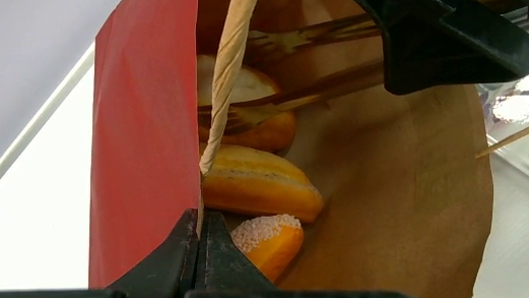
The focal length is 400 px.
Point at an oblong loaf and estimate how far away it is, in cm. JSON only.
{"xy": [249, 182], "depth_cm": 30.4}
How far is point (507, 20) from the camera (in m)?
0.16
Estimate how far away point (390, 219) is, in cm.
31.0
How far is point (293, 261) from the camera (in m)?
0.32
